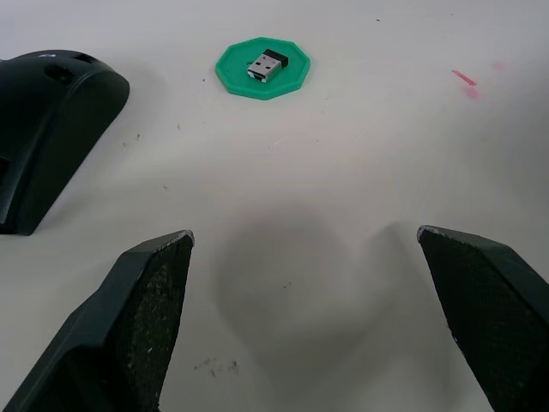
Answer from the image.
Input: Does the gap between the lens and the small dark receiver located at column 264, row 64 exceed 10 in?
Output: No
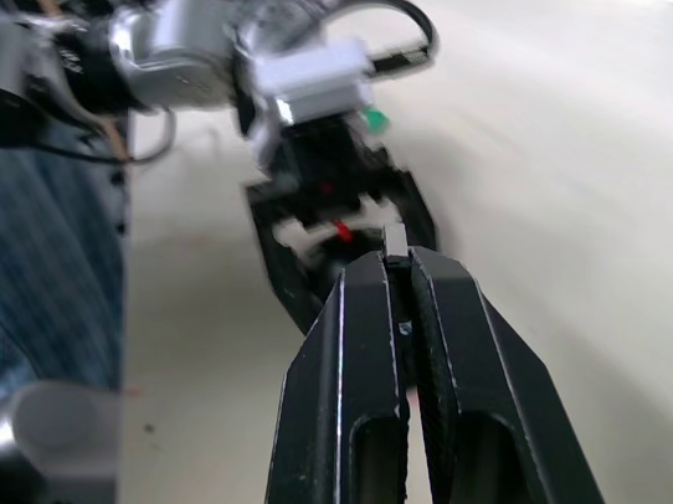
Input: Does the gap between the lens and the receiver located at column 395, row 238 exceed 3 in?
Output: Yes
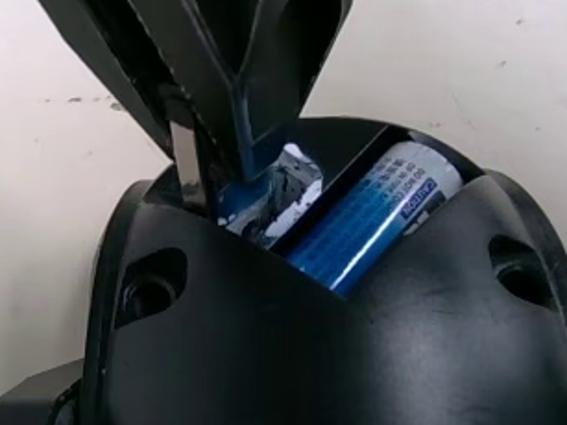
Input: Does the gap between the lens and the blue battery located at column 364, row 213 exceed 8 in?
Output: No
